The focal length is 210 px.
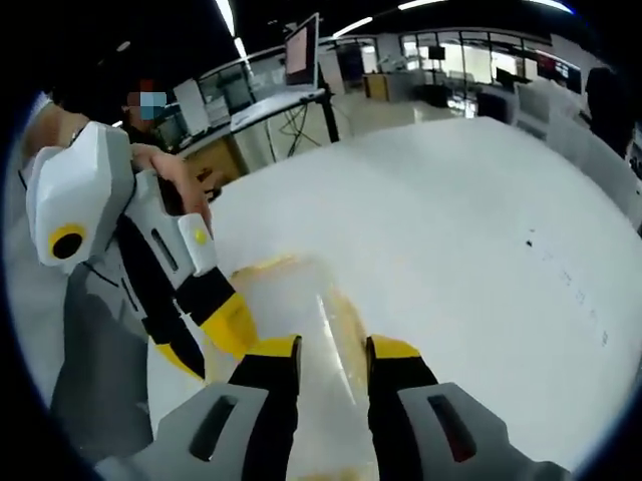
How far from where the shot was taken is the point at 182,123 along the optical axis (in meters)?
3.701

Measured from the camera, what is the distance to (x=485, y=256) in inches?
8.32

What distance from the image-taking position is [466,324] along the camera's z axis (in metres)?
0.167

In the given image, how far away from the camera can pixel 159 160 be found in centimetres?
9.8

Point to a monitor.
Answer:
[301, 45]

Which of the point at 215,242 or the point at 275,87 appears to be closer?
the point at 215,242

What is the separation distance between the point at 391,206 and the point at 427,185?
0.088 m

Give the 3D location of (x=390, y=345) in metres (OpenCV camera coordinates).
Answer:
(0.030, 0.050, 0.093)

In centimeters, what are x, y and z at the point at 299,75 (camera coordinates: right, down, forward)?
(-9.2, -51.7, 49.8)

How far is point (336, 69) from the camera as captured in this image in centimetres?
394.4

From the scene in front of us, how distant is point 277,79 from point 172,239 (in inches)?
227.50

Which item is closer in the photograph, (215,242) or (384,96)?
(215,242)

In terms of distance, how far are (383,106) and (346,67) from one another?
161.8 centimetres

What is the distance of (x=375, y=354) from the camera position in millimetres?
85

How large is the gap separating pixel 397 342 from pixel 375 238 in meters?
0.184

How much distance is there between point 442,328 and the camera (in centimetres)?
17.3

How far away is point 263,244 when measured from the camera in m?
0.307
